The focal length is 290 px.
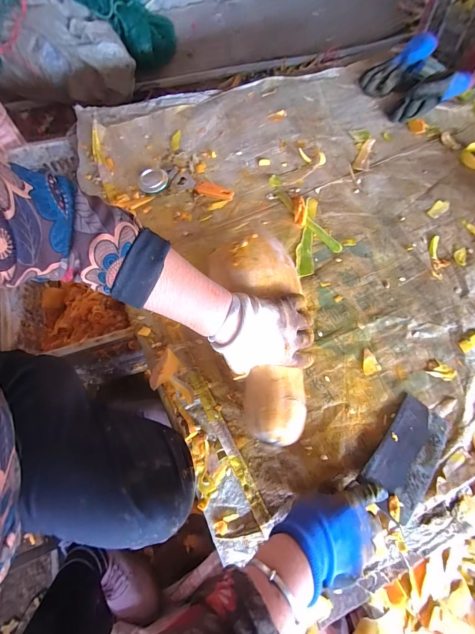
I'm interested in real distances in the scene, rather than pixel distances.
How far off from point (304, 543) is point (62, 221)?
390mm

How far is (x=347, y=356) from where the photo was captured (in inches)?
19.36

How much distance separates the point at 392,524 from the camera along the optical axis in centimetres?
40.3

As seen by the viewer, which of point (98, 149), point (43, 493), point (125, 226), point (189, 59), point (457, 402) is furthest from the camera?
point (189, 59)

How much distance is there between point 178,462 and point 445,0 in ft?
5.510

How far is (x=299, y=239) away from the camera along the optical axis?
0.569m

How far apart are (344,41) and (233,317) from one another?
1.609 metres

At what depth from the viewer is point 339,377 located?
0.476 m

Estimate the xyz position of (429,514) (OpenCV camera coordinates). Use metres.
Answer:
(0.274, 0.283, 0.415)

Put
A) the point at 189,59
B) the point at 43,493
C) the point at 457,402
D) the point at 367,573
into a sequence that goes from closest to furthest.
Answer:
the point at 43,493
the point at 367,573
the point at 457,402
the point at 189,59

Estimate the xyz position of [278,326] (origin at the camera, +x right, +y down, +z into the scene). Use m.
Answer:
(0.050, 0.011, 0.357)

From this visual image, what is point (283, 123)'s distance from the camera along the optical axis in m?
0.686

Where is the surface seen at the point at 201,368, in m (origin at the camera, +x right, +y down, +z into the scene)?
(-0.059, 0.085, 0.476)

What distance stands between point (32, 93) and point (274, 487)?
145.8cm

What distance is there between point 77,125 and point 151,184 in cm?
26.0

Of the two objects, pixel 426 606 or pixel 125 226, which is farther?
pixel 426 606

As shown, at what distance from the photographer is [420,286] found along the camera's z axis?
21.03 inches

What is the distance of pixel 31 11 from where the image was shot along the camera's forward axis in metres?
0.926

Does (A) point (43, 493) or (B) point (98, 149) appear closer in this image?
(A) point (43, 493)

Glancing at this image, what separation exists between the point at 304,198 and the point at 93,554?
2.663ft

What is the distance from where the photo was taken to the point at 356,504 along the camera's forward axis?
345mm

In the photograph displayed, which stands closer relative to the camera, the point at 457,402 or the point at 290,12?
the point at 457,402

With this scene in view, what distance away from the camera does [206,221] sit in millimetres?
579
